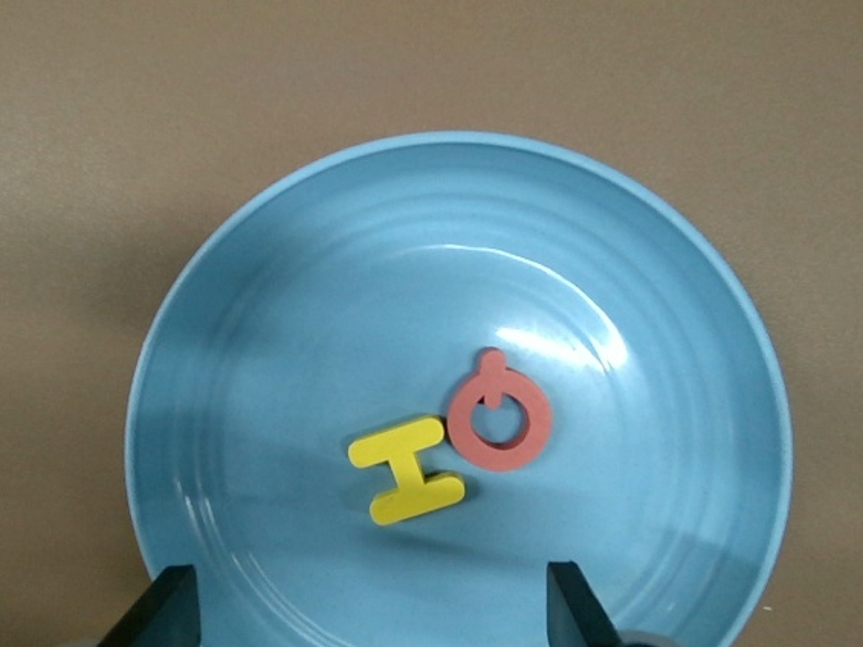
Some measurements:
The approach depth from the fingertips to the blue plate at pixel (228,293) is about 3 centimeters.
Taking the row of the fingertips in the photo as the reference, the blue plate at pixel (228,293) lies above it.
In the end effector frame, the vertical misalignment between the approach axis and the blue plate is 8 centimeters up.
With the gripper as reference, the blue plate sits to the left.
